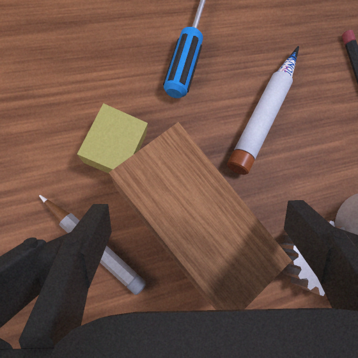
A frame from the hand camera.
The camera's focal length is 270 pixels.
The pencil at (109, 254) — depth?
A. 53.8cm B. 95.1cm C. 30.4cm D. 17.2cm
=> D.
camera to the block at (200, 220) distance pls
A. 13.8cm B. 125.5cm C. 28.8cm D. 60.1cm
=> A.
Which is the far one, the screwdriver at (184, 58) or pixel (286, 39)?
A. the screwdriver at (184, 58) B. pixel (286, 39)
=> B.
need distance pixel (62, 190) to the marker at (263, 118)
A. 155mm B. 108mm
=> A.
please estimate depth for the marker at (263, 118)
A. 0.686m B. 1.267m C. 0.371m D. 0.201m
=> D.
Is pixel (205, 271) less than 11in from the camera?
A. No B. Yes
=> B.
